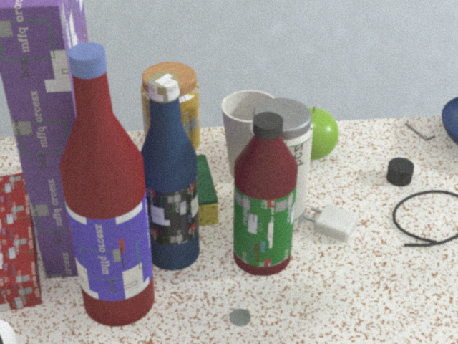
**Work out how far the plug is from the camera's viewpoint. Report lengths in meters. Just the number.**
0.852

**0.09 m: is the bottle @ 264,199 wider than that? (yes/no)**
no

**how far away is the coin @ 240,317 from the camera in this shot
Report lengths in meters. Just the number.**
0.760

